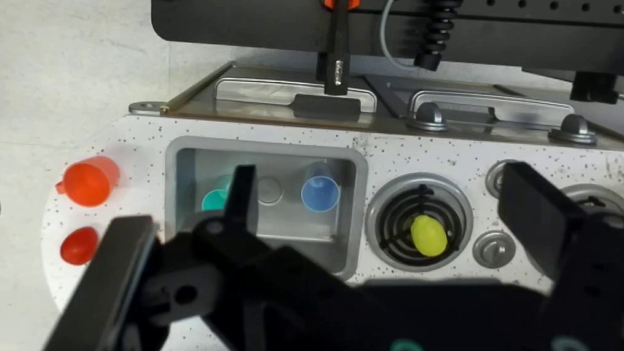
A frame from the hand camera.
### If the photo were cut vertically halfway between the blue cup at (319, 195) and the yellow lemon, would the blue cup at (319, 195) be on the left or right piece?
A) left
B) right
A)

### If this photo were mirrored left-to-right, would the orange cup at (90, 177) then appear to the right of the blue cup at (319, 195)?
A) yes
B) no
A)

### A pointer held at the yellow lemon should indicate the orange cup at (90, 177). Which way in the image does it aim horizontally, left or right?
A) right
B) left
B)

### A curtain is raised over the photo from its bottom edge. Which of the yellow lemon or the orange cup at (90, 177) gets covered first?
A) the orange cup
B) the yellow lemon
B)

